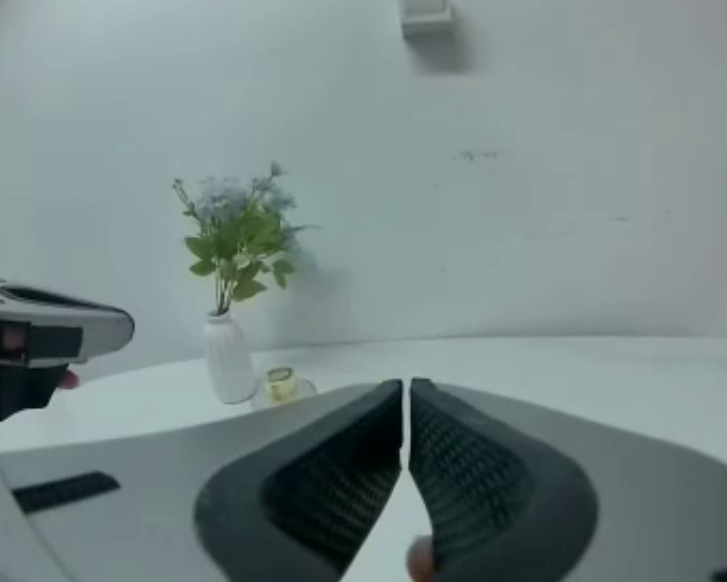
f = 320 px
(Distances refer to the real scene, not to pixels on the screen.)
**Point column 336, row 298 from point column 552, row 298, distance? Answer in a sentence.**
Between point column 336, row 298 and point column 552, row 298, the distance is 38.1 cm.

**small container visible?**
Yep.

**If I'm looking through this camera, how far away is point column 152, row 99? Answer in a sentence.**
The distance between the camera and point column 152, row 99 comes out to 53.6 cm.

